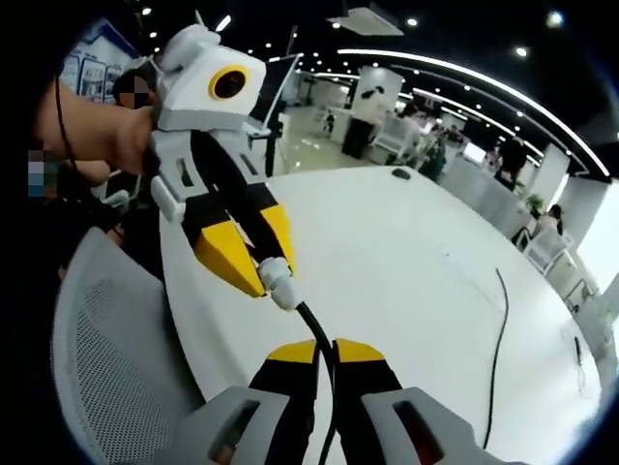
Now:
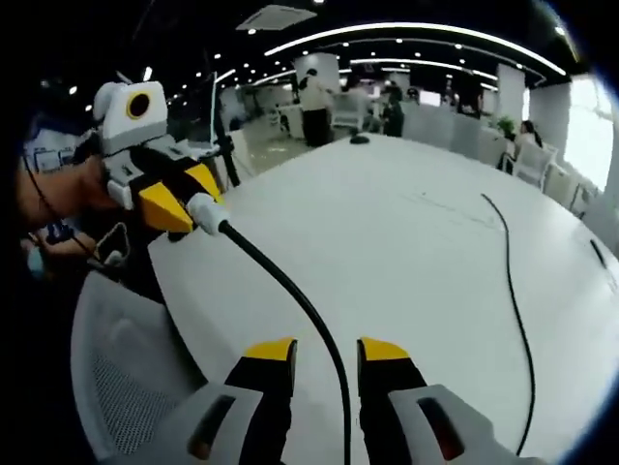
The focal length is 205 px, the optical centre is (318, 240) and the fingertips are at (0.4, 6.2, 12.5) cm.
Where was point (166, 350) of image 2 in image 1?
[156, 336]
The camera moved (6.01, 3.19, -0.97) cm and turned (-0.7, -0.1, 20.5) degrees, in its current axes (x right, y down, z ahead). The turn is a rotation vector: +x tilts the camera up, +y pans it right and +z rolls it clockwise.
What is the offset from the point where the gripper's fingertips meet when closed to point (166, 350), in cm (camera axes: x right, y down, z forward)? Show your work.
Same point in image 1: (156, 336)
Lens distortion: too large to triangulate
Depth by eye ≈ 21.3 cm
Right of the camera ≈ -22.9 cm
Down from the camera ≈ 16.6 cm
From the fingertips = (right, down, depth) - fingertips = (-22.9, 16.6, 21.3) - (0.4, 6.2, 12.5) = (-23.3, 10.4, 8.8) cm
Is that point where the fingertips would close? no
